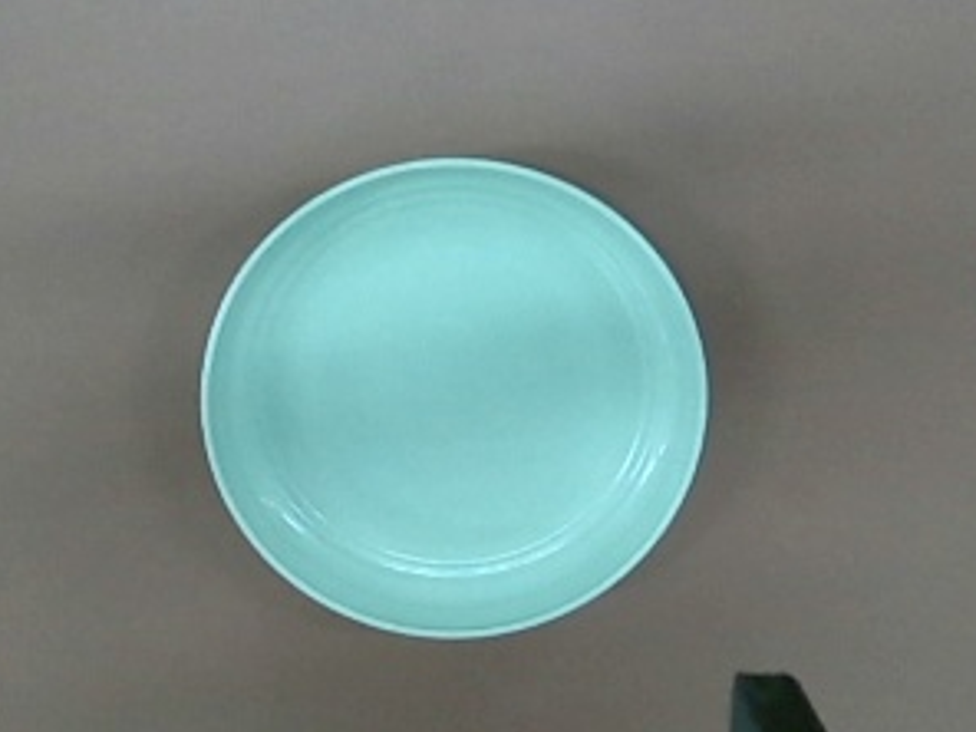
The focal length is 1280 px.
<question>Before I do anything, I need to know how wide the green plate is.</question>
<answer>19.7 cm</answer>
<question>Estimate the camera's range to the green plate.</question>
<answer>52.0 cm</answer>
